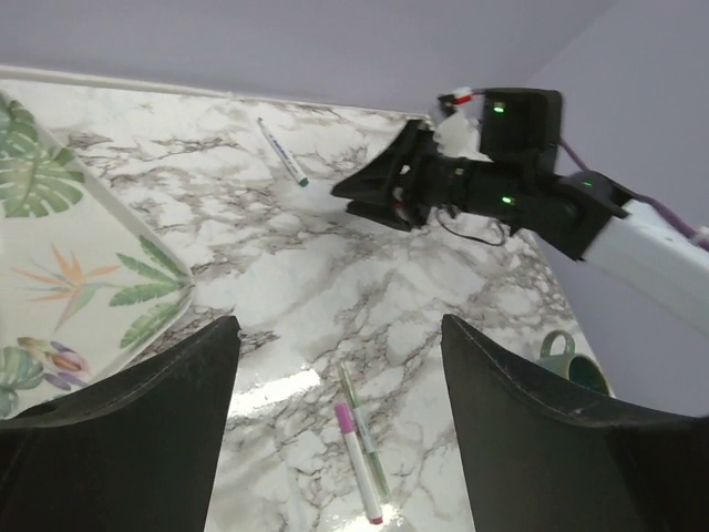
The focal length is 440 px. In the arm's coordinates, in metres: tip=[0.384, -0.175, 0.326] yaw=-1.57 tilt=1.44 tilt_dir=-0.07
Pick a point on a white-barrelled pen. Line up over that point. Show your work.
White-barrelled pen: pixel (372, 509)
Where the gripper would land: (177, 450)
Offset right in the image ~ 0.201 m
Offset up in the image ~ -0.040 m
Image right, in the arm's axes = (cos(yaw), sin(yaw)) = (cos(-1.57), sin(-1.57)) = (0.001, -1.000)
Image up, in the arm's axes = (-sin(yaw), cos(yaw)) = (1.000, 0.001)
Move = offset right * image right + offset up * image up = 0.201 * (0.001, -1.000) + (-0.040) * (1.000, 0.001) = (-0.040, -0.201) m
Goal = tip + move = (0.384, -0.175) + (-0.040, -0.201) = (0.344, -0.376) m
Length of the move = sqrt((-0.040)**2 + (-0.201)**2) = 0.205 m
Already lined up (within 0.02 m)? 0.205 >= 0.02, so no
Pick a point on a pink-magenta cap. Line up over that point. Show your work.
Pink-magenta cap: pixel (343, 415)
Where the gripper would land: (177, 450)
Offset right in the image ~ 0.161 m
Offset up in the image ~ 0.049 m
Image right, in the arm's axes = (cos(yaw), sin(yaw)) = (cos(-1.57), sin(-1.57)) = (0.001, -1.000)
Image up, in the arm's axes = (-sin(yaw), cos(yaw)) = (1.000, 0.001)
Move = offset right * image right + offset up * image up = 0.161 * (0.001, -1.000) + 0.049 * (1.000, 0.001) = (0.049, -0.161) m
Goal = tip + move = (0.384, -0.175) + (0.049, -0.161) = (0.433, -0.336) m
Length of the move = sqrt(0.049**2 + (-0.161)**2) = 0.168 m
Already lined up (within 0.02 m)? 0.168 >= 0.02, so no
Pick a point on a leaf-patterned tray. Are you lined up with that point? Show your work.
Leaf-patterned tray: pixel (92, 285)
Where the gripper would land: (177, 450)
Offset right in the image ~ -0.103 m
Offset up in the image ~ 0.130 m
Image right, in the arm's axes = (cos(yaw), sin(yaw)) = (cos(-1.57), sin(-1.57)) = (0.001, -1.000)
Image up, in the arm's axes = (-sin(yaw), cos(yaw)) = (1.000, 0.001)
Move = offset right * image right + offset up * image up = -0.103 * (0.001, -1.000) + 0.130 * (1.000, 0.001) = (0.130, 0.103) m
Goal = tip + move = (0.384, -0.175) + (0.130, 0.103) = (0.514, -0.072) m
Length of the move = sqrt(0.130**2 + 0.103**2) = 0.166 m
Lined up (within 0.02 m)? 0.166 >= 0.02, so no
